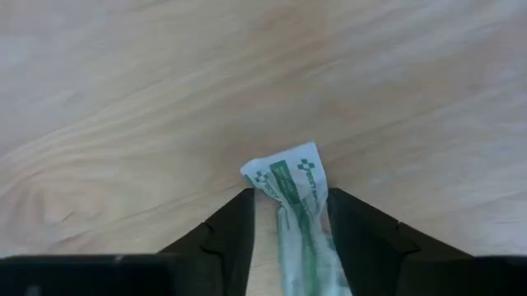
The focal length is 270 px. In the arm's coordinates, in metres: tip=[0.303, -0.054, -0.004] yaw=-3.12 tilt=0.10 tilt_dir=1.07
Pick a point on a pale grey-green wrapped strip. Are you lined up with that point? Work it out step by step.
Pale grey-green wrapped strip: pixel (294, 185)
Where the gripper would land: (290, 197)
Offset right in the picture ~ 0.001 m
Offset up in the picture ~ 0.008 m
Picture right, in the arm's axes = (cos(yaw), sin(yaw)) = (cos(-3.12), sin(-3.12)) = (-1.000, -0.022)
Picture up, in the arm's axes = (-sin(yaw), cos(yaw)) = (0.022, -1.000)
Move = offset right * picture right + offset up * picture up = 0.001 * (-1.000, -0.022) + 0.008 * (0.022, -1.000) = (-0.001, -0.008) m
Goal = tip + move = (0.303, -0.054) + (-0.001, -0.008) = (0.302, -0.062) m
Length of the move = sqrt((-0.001)**2 + (-0.008)**2) = 0.008 m
Lined up (within 0.02 m)? 0.008 < 0.02, so yes
